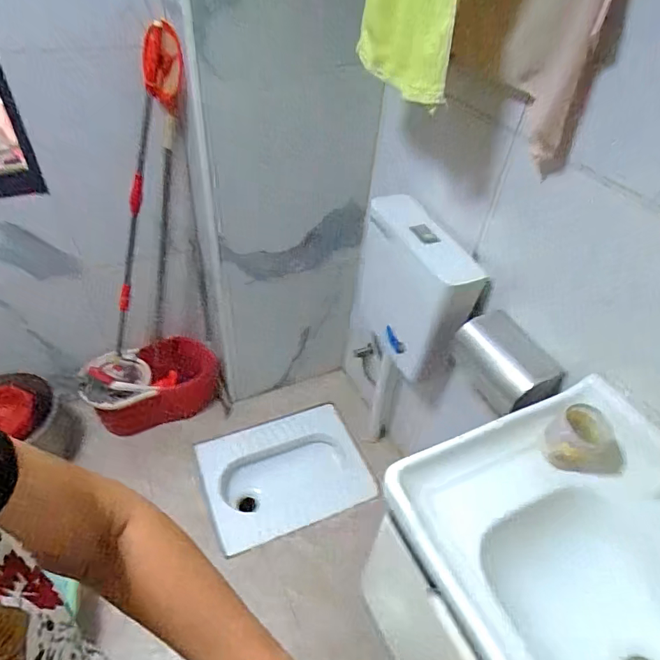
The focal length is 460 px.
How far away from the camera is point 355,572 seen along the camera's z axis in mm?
1366

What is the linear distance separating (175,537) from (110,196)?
46.75 inches

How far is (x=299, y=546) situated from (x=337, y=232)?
3.471 feet

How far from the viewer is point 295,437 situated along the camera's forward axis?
1.85m

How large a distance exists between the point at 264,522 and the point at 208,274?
0.87m

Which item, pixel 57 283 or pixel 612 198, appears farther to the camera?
pixel 57 283

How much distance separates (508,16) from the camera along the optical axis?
0.79 m

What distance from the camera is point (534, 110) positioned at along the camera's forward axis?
0.84 meters

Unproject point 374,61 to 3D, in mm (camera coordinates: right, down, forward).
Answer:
(90, -542, 969)

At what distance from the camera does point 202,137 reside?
4.012 feet

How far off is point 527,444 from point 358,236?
100.5 cm

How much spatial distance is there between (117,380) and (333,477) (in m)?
0.88

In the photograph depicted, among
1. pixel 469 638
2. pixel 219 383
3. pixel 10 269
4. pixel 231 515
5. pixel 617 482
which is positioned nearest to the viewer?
pixel 469 638

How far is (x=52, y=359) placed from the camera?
148.6 cm

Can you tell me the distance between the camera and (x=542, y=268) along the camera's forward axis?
3.385 feet

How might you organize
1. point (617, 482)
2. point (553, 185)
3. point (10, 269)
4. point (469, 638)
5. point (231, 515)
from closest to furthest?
point (469, 638), point (617, 482), point (553, 185), point (10, 269), point (231, 515)

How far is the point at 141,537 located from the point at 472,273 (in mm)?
979

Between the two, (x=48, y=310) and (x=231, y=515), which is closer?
(x=48, y=310)

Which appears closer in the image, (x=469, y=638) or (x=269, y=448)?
(x=469, y=638)

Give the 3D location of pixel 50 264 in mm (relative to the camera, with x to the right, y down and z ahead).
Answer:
(-816, -187, 1349)

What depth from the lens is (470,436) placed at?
0.82m

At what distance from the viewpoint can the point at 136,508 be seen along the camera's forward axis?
0.38m

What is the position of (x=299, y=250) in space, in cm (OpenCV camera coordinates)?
(-10.3, -26.3, 155.9)
